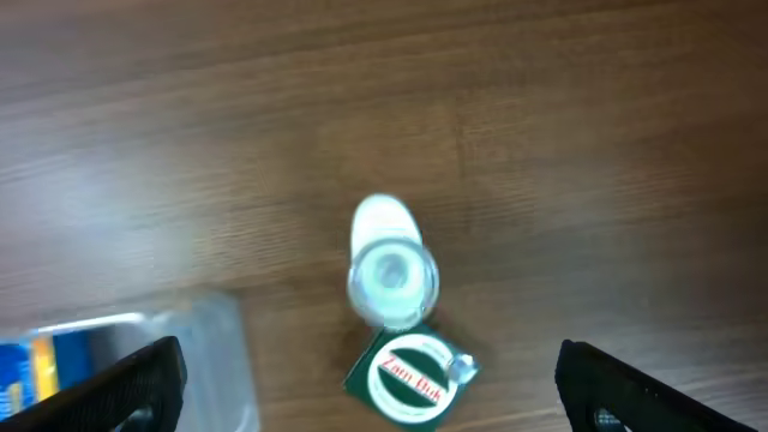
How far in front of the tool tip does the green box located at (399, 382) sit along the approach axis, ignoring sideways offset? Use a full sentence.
The green box located at (399, 382) lies ahead of the gripper tips, along the gripper axis, by 10.5 centimetres.
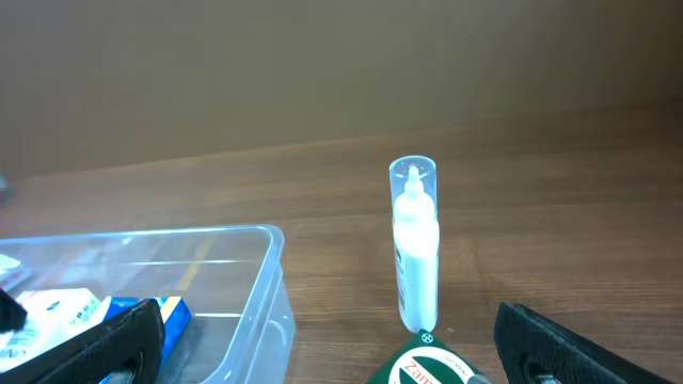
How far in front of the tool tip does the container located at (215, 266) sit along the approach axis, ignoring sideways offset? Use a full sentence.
The container located at (215, 266) lies ahead of the gripper tips, along the gripper axis, by 16.7 centimetres.
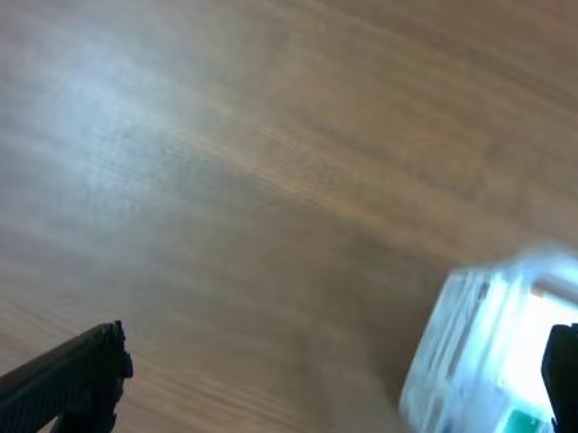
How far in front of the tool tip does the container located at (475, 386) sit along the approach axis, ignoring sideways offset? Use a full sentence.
The container located at (475, 386) lies ahead of the gripper tips, along the gripper axis, by 8.4 centimetres.
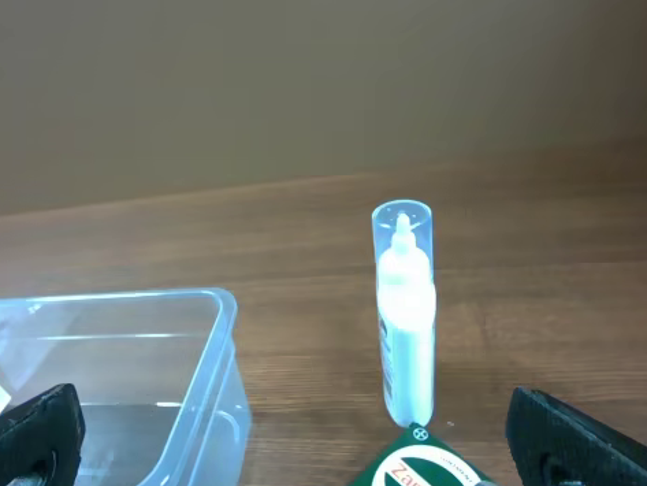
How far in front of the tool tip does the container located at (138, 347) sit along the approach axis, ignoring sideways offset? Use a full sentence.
The container located at (138, 347) lies ahead of the gripper tips, along the gripper axis, by 17.0 centimetres.
